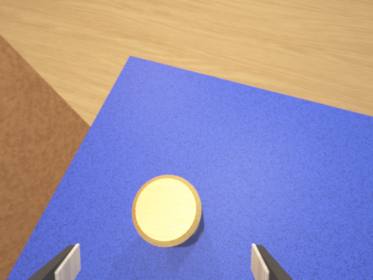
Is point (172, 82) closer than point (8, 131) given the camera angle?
Yes

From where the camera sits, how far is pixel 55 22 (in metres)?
1.566

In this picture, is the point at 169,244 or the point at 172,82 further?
the point at 172,82

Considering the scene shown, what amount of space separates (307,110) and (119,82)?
0.282m

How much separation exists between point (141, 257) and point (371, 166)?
0.994 ft

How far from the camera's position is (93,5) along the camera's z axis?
1593 mm

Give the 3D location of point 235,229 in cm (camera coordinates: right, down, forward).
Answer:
(5.8, 10.7, 30.4)

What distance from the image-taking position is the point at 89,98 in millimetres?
1324

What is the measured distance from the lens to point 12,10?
163.7cm

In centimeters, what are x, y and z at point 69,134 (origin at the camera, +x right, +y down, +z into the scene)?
(-39.3, -1.7, 85.9)

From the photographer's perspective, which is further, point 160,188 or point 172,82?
point 172,82

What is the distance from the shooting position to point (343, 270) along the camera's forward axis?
0.279 metres

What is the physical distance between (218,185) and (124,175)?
0.411 ft

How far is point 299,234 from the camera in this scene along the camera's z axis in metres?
0.297

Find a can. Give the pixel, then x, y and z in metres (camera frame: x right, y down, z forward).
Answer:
(168, 212), at (-0.013, 0.053, 0.187)

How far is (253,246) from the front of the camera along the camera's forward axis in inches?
5.93

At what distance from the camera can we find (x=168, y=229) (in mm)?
183

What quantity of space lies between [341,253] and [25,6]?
81.40 inches
